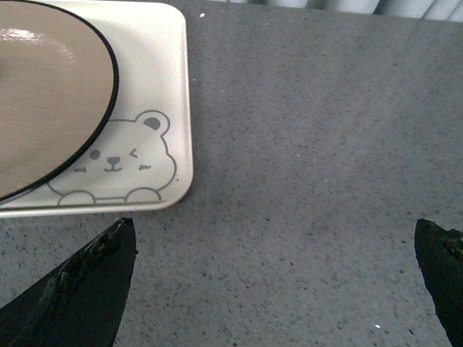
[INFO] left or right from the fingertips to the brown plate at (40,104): left
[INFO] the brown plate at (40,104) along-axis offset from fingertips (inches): 8.5
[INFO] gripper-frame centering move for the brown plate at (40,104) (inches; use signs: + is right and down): [-7.5, 2.0]
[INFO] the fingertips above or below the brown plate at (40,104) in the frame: below
